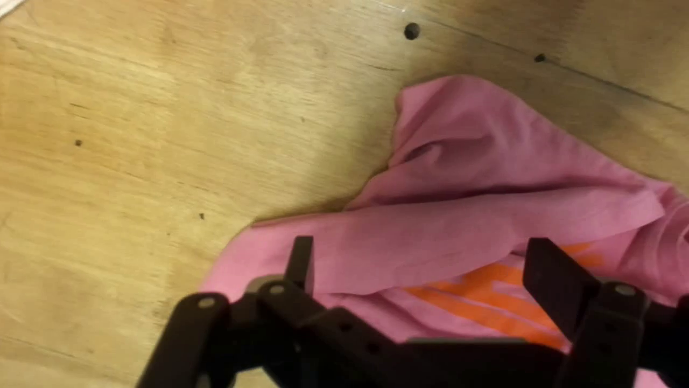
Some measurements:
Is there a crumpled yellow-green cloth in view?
No.
